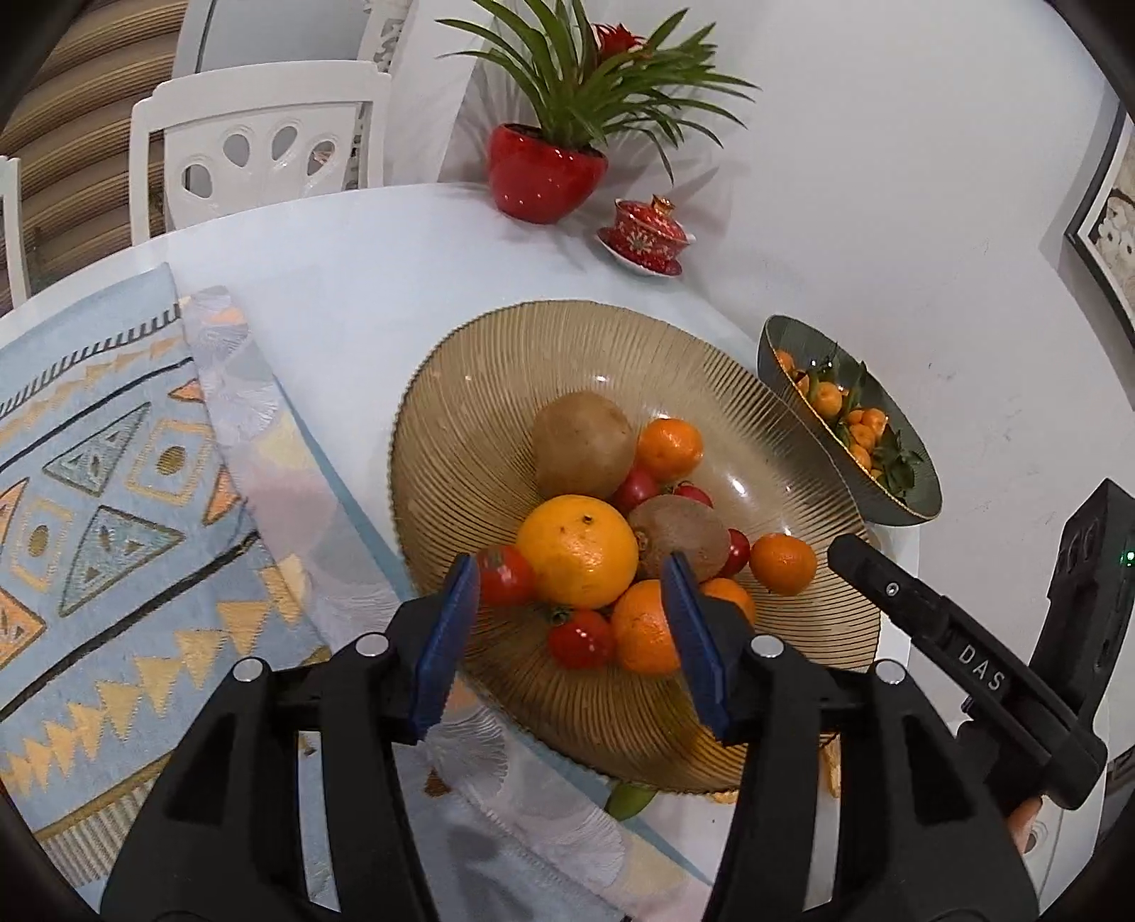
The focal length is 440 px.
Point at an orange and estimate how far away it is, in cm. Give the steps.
Location: (581, 549)
Edge pixels: (555, 497), (604, 605)
Apparent size = √((604 - 555)² + (605 - 497)²) = 119 px
Real size ≈ 5.3 cm
Depth = focal length · real size / apparent size = 440 · 5.3 / 119 = 19.6 cm
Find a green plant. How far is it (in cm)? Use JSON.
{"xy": [589, 88], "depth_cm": 37.0}
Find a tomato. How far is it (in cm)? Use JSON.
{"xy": [581, 642], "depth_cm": 17.1}
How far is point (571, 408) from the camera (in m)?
0.225
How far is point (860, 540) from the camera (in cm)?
15.8
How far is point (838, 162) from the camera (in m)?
0.364
